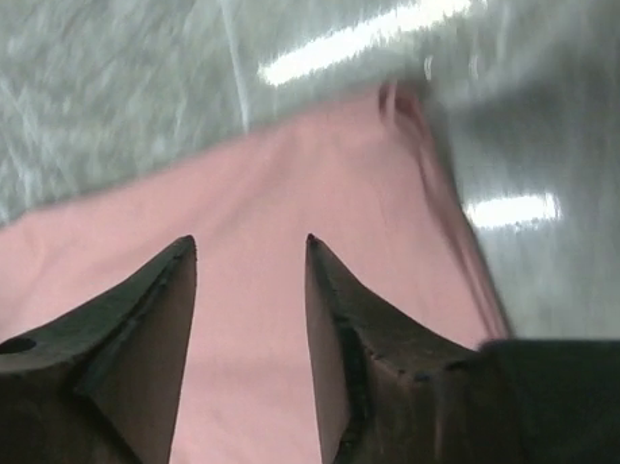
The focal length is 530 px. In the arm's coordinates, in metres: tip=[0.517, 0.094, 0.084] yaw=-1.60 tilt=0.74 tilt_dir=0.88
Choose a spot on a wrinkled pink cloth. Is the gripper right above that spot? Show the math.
Wrinkled pink cloth: pixel (342, 174)
Spot straight below the gripper: (350, 178)
Offset right in the picture ≈ -0.004 m
Offset up in the picture ≈ 0.000 m
Picture right, in the arm's axes = (cos(yaw), sin(yaw)) = (cos(-1.60), sin(-1.60)) = (-0.029, -1.000)
Picture up, in the arm's axes = (-sin(yaw), cos(yaw)) = (1.000, -0.029)
Move = offset right × picture right + offset up × picture up = -0.004 × (-0.029, -1.000) + 0.000 × (1.000, -0.029) = (0.000, 0.004) m
Goal = tip + move = (0.517, 0.094) + (0.000, 0.004) = (0.517, 0.098) m
Distance to move = √(0.000² + 0.004²) = 0.004 m
Lined up (within 0.02 m)? 0.004 < 0.02, so yes
